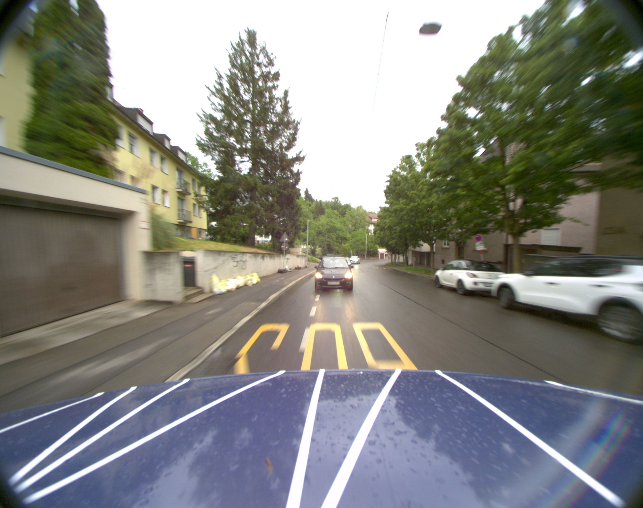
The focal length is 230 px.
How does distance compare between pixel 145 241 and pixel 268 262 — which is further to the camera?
pixel 268 262

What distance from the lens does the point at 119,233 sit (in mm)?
5763

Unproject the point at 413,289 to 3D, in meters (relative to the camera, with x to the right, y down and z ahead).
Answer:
(4.45, 1.60, 11.09)

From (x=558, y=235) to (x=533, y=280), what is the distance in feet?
48.7

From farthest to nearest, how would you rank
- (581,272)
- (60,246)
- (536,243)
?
(536,243) > (581,272) > (60,246)

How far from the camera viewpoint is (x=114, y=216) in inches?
213

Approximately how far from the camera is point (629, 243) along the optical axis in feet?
28.8

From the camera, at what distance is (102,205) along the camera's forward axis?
16.4ft

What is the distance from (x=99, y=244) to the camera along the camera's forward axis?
17.2 feet

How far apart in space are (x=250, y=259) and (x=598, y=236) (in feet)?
52.5

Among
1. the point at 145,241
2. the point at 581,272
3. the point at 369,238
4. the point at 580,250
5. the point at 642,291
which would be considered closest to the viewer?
the point at 642,291

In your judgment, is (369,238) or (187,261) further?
(369,238)

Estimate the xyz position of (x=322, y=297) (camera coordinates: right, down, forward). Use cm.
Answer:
(-3, 160, 890)

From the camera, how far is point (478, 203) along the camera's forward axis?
42.6ft

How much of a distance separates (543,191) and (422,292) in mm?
6170

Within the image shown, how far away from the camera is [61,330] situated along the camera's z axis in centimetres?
433

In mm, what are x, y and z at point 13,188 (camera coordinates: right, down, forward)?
(-4856, -1066, 3548)

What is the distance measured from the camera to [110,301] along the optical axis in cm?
551

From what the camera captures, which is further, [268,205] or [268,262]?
[268,205]

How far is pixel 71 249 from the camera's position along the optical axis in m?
4.64

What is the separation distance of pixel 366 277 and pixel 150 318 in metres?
12.8

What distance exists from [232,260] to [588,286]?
10.8 meters

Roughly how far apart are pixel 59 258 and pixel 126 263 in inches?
57.9
